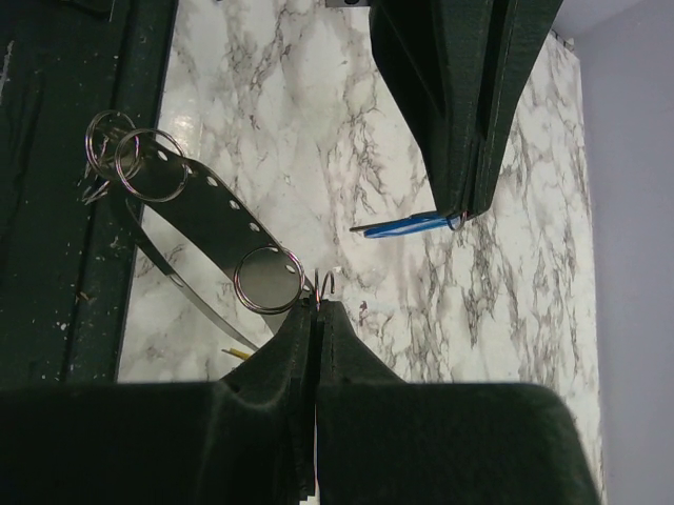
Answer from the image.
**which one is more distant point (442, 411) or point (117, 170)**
point (117, 170)

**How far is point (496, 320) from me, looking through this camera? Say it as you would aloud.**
fifty-three centimetres

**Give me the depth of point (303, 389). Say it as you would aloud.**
seven centimetres

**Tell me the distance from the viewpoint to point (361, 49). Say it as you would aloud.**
forty-five centimetres

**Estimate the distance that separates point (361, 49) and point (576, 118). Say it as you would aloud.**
fifty centimetres

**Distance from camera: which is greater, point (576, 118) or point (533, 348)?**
point (576, 118)

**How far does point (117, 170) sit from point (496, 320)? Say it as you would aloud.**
forty-nine centimetres

